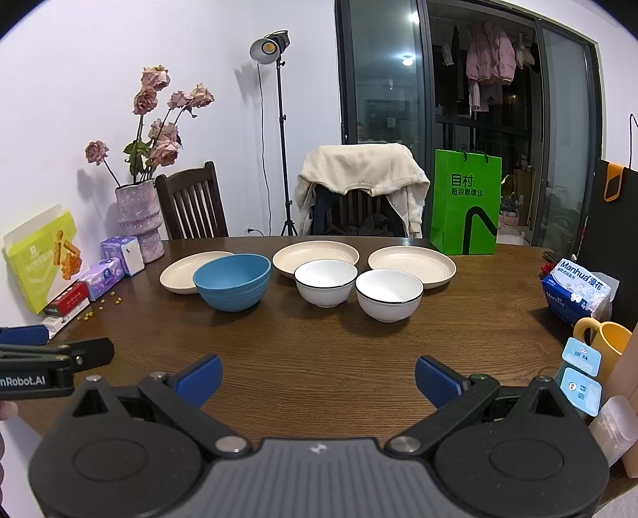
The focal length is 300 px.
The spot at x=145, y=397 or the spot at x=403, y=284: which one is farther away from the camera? spot at x=403, y=284
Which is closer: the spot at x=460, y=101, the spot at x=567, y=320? spot at x=567, y=320
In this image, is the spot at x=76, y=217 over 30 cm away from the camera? Yes
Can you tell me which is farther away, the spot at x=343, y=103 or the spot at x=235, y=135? spot at x=343, y=103
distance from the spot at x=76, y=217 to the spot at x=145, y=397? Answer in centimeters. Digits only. 84.9
